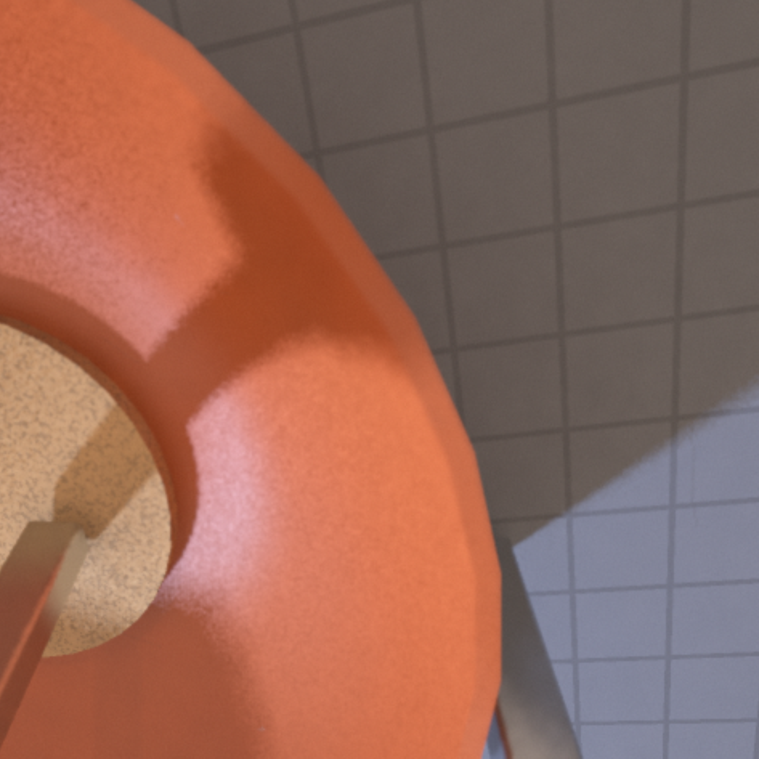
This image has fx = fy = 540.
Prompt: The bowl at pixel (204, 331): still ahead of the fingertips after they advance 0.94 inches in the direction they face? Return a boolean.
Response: false

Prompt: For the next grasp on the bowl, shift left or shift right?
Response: left

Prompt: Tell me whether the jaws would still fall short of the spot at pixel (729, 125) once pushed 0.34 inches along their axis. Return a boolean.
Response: true

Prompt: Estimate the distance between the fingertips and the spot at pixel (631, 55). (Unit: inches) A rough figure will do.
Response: 4

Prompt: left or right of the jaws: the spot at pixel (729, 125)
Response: right

